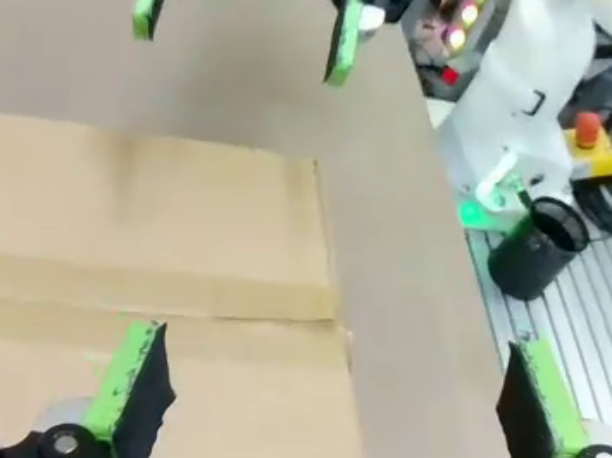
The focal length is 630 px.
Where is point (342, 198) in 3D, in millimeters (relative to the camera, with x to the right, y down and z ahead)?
(30, -25, 522)

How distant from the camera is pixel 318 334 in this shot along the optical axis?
0.31 m

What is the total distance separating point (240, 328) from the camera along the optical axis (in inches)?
11.90

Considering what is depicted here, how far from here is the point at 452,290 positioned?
19.44 inches

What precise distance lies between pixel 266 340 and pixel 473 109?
0.51 m

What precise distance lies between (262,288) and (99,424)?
216 millimetres

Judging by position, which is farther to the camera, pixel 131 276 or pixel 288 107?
pixel 288 107

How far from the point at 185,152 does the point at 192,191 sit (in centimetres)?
3.1

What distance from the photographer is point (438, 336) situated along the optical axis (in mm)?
463

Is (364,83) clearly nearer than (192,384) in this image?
No

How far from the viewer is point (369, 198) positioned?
0.53 meters

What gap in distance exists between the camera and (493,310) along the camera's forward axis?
681 mm

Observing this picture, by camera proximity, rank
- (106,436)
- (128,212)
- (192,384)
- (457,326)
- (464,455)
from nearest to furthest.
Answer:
(106,436), (192,384), (128,212), (464,455), (457,326)

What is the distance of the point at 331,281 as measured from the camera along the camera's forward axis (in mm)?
334

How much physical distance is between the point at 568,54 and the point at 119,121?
47.5 cm

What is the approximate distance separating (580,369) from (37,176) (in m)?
0.59

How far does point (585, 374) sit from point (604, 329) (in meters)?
0.09

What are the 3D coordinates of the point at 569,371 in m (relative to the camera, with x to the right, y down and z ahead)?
(0.295, 0.162, 0.647)

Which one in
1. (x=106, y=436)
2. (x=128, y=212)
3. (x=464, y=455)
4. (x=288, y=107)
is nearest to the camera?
(x=106, y=436)

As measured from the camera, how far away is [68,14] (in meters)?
0.57

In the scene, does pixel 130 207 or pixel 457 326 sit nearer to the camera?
pixel 130 207

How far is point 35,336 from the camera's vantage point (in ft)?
0.88

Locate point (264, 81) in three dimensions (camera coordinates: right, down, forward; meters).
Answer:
(-0.039, -0.141, 0.587)
